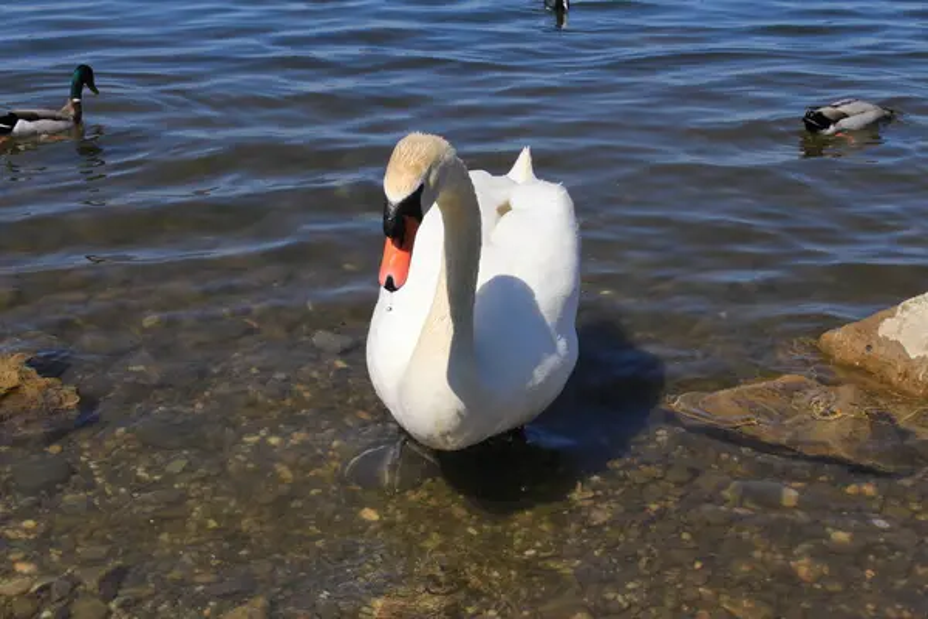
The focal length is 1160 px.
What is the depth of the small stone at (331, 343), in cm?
696.9
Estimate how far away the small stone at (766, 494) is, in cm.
554.3
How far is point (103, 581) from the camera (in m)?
4.89
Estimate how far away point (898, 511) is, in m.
5.38
